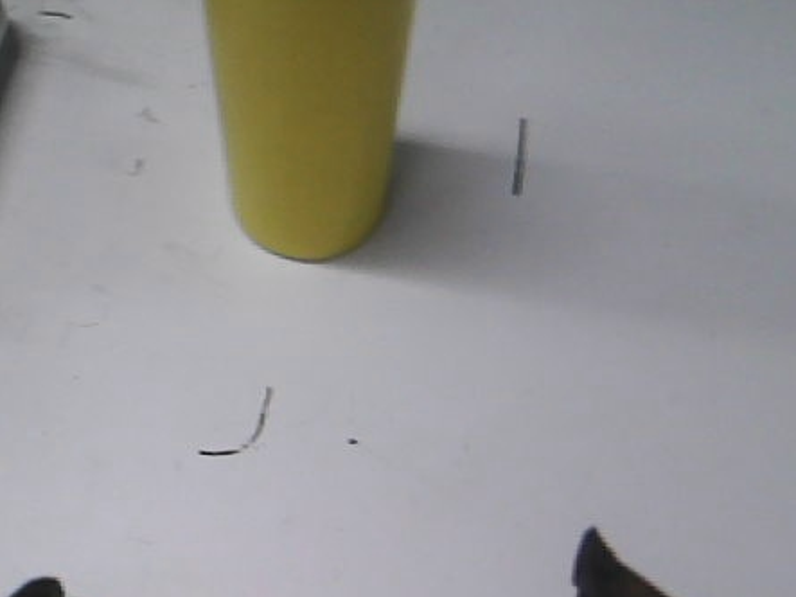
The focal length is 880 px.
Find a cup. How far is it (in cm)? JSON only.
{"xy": [308, 54], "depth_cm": 24.9}
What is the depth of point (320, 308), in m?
0.347
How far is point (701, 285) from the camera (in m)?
0.356
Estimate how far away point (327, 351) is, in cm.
34.0
